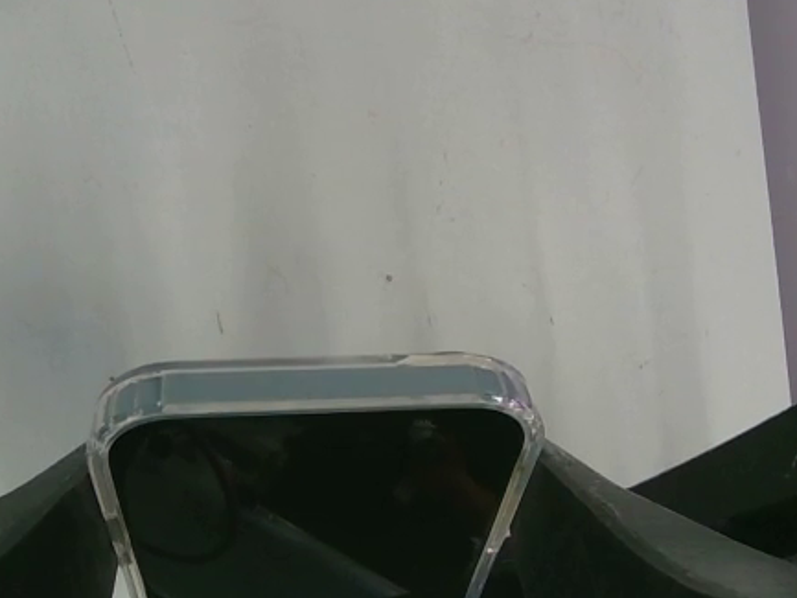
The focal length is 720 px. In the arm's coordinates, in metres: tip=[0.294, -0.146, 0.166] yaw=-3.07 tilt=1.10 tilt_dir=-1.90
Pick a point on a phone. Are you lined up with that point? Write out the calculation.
Phone: pixel (278, 497)
Going straight down, the gripper lands at: (319, 431)
Error right in the image ≈ -0.018 m
Error up in the image ≈ -0.011 m
Image right, in the arm's axes = (cos(yaw), sin(yaw)) = (cos(-3.07), sin(-3.07)) = (-0.997, -0.072)
Image up, in the arm's axes = (-sin(yaw), cos(yaw)) = (0.072, -0.997)
Move = error right × image right + error up × image up = -0.018 × (-0.997, -0.072) + (-0.011) × (0.072, -0.997) = (0.017, 0.012) m
Target = tip + move = (0.294, -0.146) + (0.017, 0.012) = (0.311, -0.134) m
Distance to move = √(0.017² + 0.012²) = 0.021 m
Lined up (within 0.02 m)? 0.021 ≥ 0.02, so no
